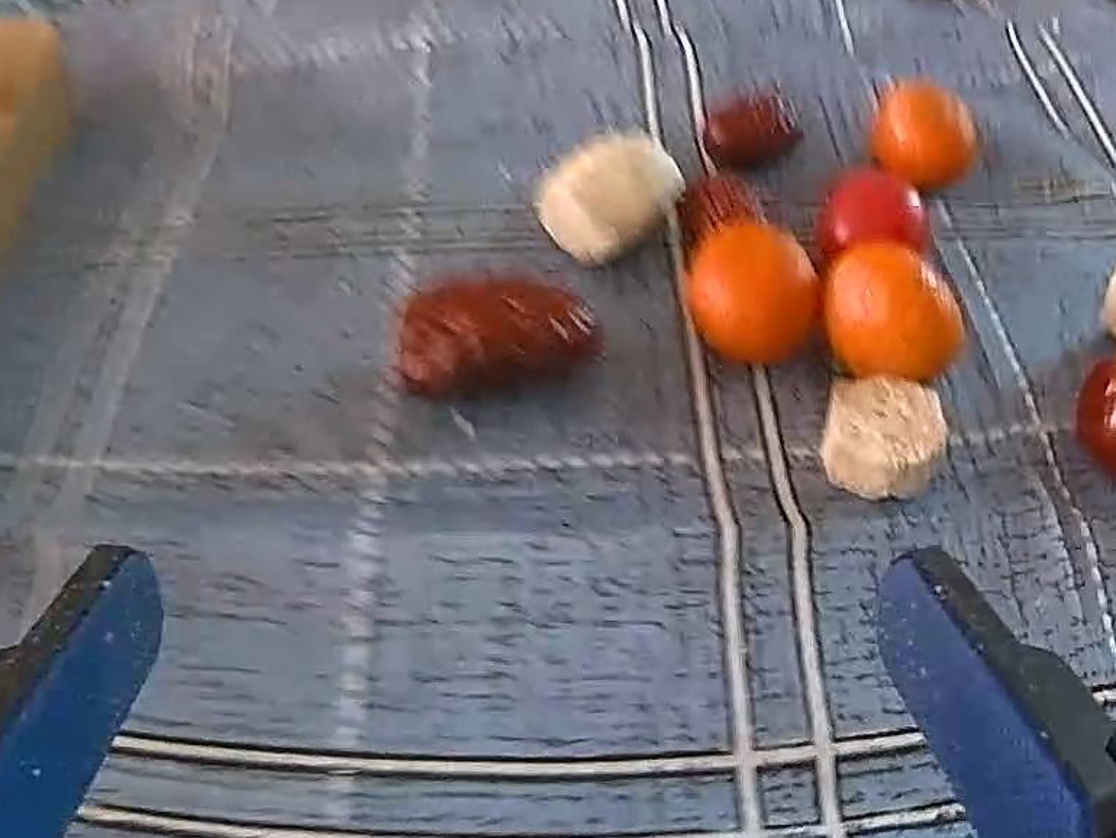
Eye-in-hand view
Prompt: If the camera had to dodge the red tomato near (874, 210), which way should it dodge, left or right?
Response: left

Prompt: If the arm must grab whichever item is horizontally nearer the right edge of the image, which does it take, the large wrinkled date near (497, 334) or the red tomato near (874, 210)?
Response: the red tomato

